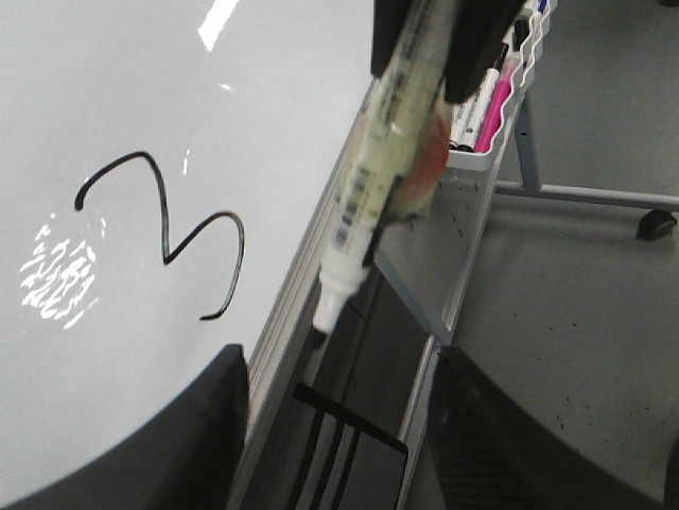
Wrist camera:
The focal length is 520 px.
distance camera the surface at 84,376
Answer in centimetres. 26cm
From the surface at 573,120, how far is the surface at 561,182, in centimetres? 18cm
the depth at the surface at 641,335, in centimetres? 102cm
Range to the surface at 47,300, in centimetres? 26cm
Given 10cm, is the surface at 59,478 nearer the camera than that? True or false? False
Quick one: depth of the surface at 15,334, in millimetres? 250mm
